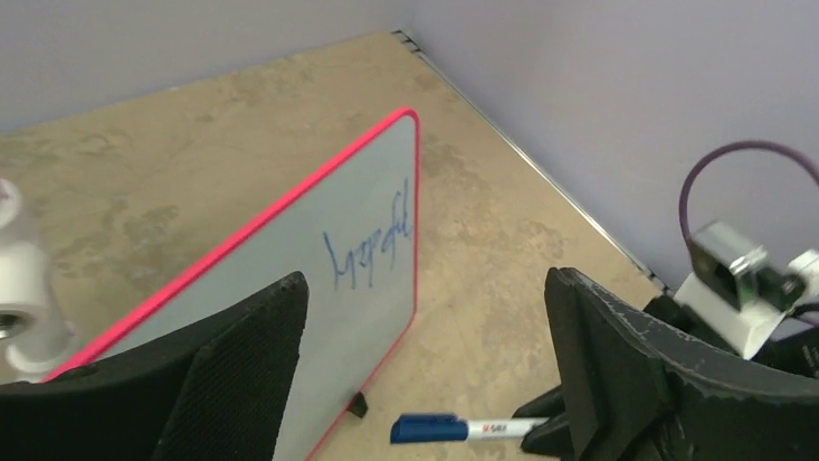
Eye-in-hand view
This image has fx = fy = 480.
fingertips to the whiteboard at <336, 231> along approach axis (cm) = 12.8
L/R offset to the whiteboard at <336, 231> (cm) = left 8.0
